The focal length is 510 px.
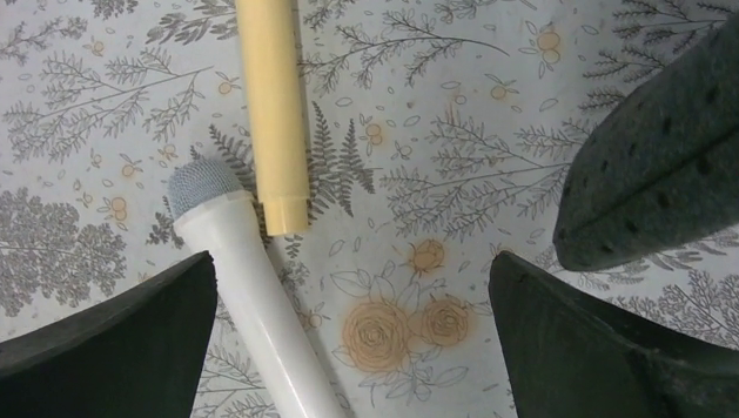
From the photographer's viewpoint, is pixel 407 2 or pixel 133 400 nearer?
pixel 133 400

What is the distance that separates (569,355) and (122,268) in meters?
0.315

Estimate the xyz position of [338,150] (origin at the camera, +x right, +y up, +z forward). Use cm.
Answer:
(-1.9, 3.7, 31.8)

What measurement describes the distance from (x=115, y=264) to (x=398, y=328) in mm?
194

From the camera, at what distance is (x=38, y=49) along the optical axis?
0.366 metres

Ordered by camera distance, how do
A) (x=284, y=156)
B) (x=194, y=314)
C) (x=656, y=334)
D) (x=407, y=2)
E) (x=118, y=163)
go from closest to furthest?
(x=656, y=334) < (x=194, y=314) < (x=284, y=156) < (x=407, y=2) < (x=118, y=163)

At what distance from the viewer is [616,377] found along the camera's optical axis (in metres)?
0.078

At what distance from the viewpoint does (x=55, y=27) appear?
36.6 cm

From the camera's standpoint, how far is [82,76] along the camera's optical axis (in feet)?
1.172

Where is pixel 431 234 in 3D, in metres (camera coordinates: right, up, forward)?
(0.037, -0.015, 0.303)

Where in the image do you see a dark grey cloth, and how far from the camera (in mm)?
[721, 113], 116 mm

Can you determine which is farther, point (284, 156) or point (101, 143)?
point (101, 143)

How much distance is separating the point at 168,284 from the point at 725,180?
0.131 metres

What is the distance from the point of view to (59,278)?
1.126 feet

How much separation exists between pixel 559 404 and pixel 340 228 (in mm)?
222

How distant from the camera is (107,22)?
35.8 centimetres

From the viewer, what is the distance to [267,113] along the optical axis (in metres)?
0.297

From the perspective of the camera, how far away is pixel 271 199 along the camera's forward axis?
0.964 feet
